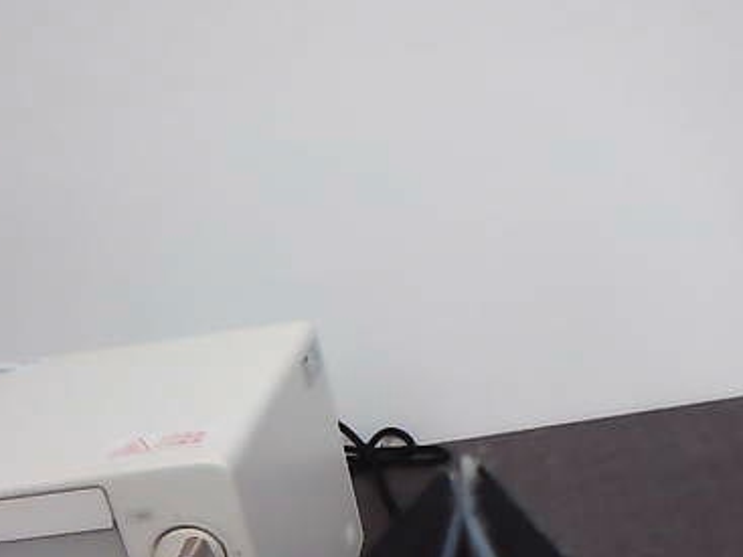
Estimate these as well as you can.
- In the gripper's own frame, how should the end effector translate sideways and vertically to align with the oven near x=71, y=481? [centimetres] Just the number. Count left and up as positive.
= [19.2, -16.3]
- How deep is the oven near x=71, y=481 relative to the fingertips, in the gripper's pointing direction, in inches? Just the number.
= 10.6
